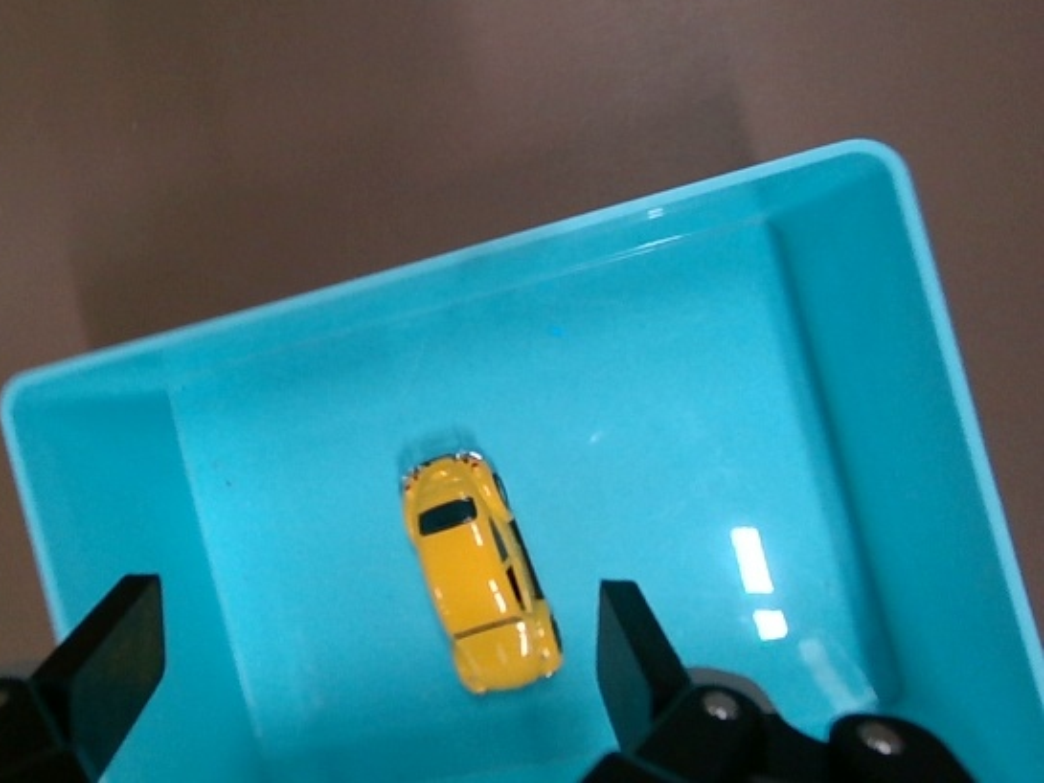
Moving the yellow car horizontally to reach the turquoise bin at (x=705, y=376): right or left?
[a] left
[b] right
b
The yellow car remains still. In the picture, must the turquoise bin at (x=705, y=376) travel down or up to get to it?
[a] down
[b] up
a
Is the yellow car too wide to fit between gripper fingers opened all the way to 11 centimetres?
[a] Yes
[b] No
b
